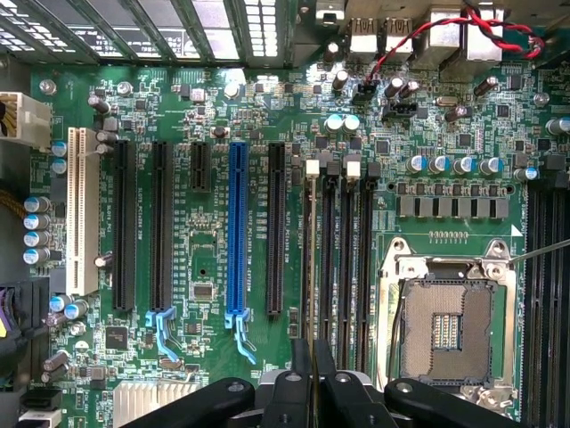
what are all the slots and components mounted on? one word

motherboard

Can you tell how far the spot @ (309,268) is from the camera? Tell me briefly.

Estimated at 192mm.

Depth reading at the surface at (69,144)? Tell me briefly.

Somewhere near 177mm.

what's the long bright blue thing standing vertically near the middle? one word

slot

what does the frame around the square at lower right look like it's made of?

It looks like it's made of metal.

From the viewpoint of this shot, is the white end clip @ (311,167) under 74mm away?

No.

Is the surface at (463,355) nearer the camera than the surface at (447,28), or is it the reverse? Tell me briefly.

Going with the surface at (447,28).

